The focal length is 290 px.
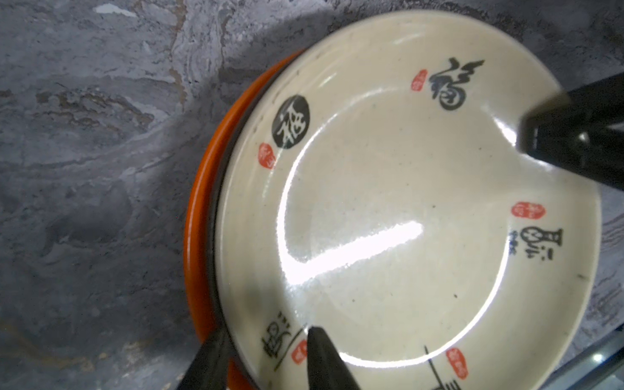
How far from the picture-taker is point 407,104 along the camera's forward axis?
0.403 ft

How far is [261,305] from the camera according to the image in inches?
4.14

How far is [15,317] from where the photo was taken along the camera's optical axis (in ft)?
0.306

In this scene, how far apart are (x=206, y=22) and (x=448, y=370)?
0.173 metres

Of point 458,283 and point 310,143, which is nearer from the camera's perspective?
point 310,143

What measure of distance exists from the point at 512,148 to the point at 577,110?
2.2cm

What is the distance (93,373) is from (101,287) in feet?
0.105

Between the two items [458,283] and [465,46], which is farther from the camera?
[458,283]

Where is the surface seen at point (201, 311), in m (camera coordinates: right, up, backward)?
(-0.039, -0.038, -0.096)

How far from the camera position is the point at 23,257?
9.3 cm

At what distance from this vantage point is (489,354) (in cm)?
13.6

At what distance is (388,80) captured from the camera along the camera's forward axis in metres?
0.116

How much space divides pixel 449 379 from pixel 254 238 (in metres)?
0.101

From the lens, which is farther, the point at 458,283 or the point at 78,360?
the point at 458,283

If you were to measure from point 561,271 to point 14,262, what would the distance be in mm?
220

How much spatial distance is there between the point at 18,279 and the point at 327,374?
0.115m

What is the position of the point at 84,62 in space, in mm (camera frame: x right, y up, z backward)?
(-89, 48, -97)

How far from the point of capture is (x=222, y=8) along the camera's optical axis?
11.5 centimetres

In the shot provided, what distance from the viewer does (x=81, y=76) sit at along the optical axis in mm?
97

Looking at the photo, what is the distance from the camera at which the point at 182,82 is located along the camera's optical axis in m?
0.111

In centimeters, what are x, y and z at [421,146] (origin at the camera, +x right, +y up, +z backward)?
(4.5, 2.0, -12.9)
